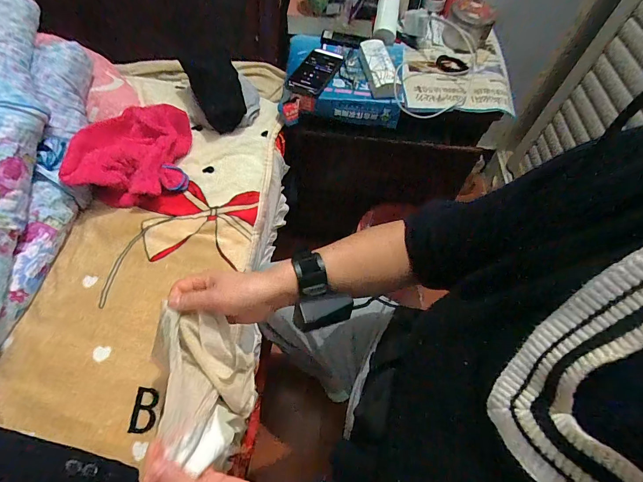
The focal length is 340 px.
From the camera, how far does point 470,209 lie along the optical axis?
36.1 cm

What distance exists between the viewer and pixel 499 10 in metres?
0.82

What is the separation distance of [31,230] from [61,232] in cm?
3.9

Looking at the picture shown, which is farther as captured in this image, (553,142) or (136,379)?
(553,142)

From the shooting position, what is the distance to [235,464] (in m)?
0.72

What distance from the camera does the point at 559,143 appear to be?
3.591 ft

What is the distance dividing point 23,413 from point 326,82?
0.75 meters

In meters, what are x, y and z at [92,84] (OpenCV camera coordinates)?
(-0.457, -0.313, 0.679)

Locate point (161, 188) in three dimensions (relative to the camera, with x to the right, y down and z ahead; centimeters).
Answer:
(-29.6, -9.6, 62.8)

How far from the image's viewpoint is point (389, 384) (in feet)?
1.34

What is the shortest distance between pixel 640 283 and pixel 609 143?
0.465 ft

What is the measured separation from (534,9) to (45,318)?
4.098 feet

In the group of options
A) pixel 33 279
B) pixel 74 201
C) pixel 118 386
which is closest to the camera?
pixel 118 386

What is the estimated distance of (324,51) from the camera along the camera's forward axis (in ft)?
2.61

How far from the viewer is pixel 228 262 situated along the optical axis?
2.019 ft

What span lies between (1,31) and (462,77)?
0.87 m

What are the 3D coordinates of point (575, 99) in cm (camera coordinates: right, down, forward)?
(73.0, -40.7, 97.5)

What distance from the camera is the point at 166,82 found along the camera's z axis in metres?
0.80

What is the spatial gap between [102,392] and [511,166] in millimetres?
1334

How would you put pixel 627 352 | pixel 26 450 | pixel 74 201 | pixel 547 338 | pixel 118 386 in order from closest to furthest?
pixel 627 352, pixel 547 338, pixel 26 450, pixel 118 386, pixel 74 201

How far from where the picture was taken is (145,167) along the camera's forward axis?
0.63 metres

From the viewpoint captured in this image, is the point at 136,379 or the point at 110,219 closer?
the point at 136,379
